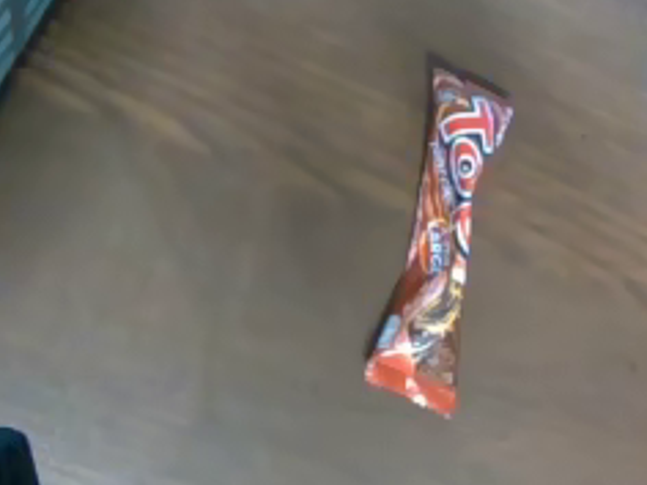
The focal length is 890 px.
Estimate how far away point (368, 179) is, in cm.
49.2
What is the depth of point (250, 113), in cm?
48.5
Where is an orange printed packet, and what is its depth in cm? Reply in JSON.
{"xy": [409, 368], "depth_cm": 45.4}
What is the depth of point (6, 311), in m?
0.422
